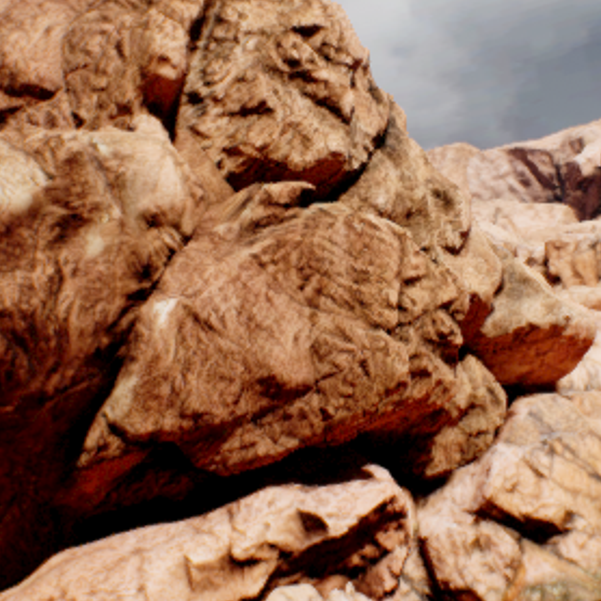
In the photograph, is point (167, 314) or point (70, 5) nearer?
point (167, 314)

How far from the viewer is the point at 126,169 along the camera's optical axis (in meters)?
24.4

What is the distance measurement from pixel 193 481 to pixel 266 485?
2611 millimetres

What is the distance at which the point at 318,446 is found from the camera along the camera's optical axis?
2819cm

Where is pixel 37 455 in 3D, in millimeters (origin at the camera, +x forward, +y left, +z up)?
(22716, 7746, -4461)

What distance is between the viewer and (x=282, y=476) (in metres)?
27.2

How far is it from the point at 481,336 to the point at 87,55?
821 inches

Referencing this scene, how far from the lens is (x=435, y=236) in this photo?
29.7 m

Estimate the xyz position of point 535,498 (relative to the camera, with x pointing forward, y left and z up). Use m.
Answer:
(28.54, -9.74, -7.96)

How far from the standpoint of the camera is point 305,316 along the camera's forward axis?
2480 cm

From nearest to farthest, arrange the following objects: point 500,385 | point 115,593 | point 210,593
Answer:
point 115,593, point 210,593, point 500,385

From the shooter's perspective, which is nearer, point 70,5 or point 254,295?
point 254,295

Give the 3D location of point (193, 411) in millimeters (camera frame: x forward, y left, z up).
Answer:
(23696, 3327, -3447)

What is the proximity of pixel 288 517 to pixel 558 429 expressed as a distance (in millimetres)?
13572

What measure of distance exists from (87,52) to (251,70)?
6583 millimetres

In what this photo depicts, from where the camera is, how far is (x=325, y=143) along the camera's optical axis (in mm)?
28912

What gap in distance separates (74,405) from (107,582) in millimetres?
5262

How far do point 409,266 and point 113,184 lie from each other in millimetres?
11222

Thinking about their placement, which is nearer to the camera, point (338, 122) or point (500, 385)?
point (338, 122)

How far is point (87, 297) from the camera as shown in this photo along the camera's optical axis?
21798mm

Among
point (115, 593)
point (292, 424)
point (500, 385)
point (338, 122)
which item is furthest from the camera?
point (500, 385)

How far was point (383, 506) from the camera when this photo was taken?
27338mm

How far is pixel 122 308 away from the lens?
23.5m
